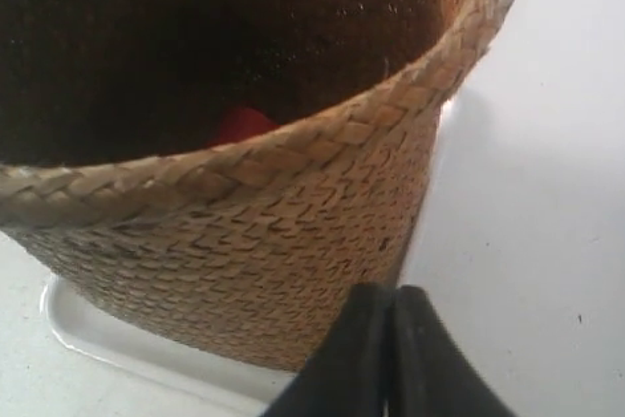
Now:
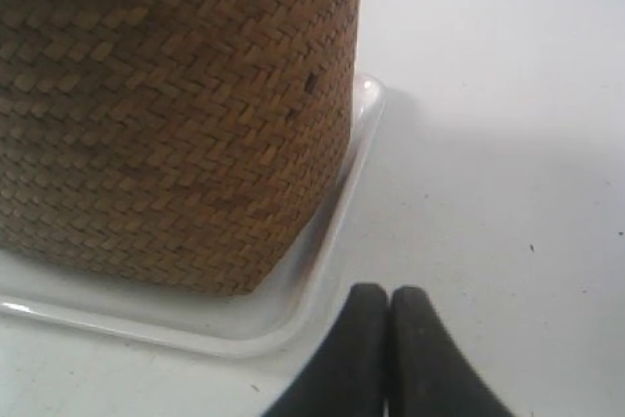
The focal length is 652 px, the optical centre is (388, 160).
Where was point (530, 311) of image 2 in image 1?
[567, 395]
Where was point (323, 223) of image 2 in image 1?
[390, 274]
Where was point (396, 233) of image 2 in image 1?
[455, 289]
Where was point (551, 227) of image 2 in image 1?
[603, 294]
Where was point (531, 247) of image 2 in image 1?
[579, 318]
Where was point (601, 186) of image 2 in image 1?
out of view
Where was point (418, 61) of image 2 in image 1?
[499, 49]
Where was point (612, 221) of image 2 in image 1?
out of view
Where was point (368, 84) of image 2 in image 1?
hidden
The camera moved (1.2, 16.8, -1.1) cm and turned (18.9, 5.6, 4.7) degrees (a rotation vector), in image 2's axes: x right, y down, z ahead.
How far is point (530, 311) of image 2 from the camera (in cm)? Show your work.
Same point in image 1: (567, 395)
Lens distortion: small
With the camera's turn undone = (567, 395) rotated by (-18.9, -5.6, -4.7) degrees = (559, 654)
Disparity in y = 654 - 311 = 343 px
Pixels from centre = 654 - 160 = 494 px
Depth = (focal length · move down - pixels from centre · move ahead) / disparity = (652 · 16.8 - 494 · (-1.1)) / 343 = (10953.6 - (-543.4)) / 343 = 11497 / 343 = 33.5 cm
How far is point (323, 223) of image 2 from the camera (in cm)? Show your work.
Same point in image 1: (390, 274)
Lens distortion: small
With the camera's turn undone = (390, 274) rotated by (-18.9, -5.6, -4.7) degrees = (342, 522)
Disparity in y = 522 - 223 = 299 px
Pixels from centre = 522 - 160 = 362 px
Depth = (focal length · move down - pixels from centre · move ahead) / disparity = (652 · 16.8 - 362 · (-1.1)) / 299 = (10953.6 - (-398.2)) / 299 = 11351.8 / 299 = 38.0 cm
